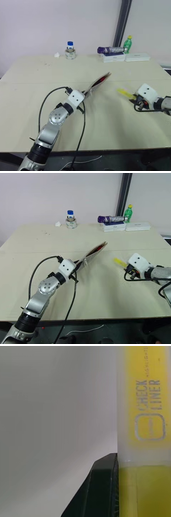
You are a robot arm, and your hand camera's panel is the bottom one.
Q: The highlighter @ (147, 416) closer than 2 inches to the lens? True or false?
A: False
Q: Please report the distance between the lens and the surface at (159, 465).
A: Depth: 3.3 inches.
Q: which one closer to camera, the surface at (144, 357) or the surface at (161, 505)?
A: The surface at (161, 505) is in front.
Q: What is the depth value of the surface at (131, 432)?
A: Close to 3.5 inches.
Q: camera to the surface at (149, 392) distance pls
A: 3.8 inches.
